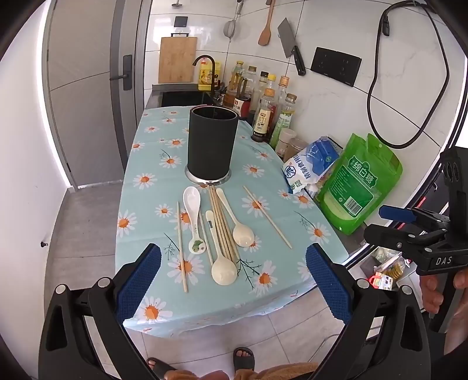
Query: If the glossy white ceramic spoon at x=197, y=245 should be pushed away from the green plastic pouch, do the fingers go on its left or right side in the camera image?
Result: Right.
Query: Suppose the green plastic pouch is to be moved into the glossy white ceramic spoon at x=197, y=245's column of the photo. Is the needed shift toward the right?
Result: No.
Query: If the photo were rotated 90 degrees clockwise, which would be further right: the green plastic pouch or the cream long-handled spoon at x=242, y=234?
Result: The green plastic pouch.
